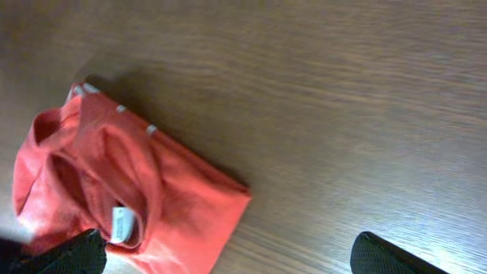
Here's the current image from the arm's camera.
What is the depth gap between the gripper fingertips and the small white label at <121, 213>, along the approach direction only, in centimetres?
=> Roughly 12.5 cm
In image terms, is the small white label at <121, 213> left of the end effector? Return a boolean.
=> True
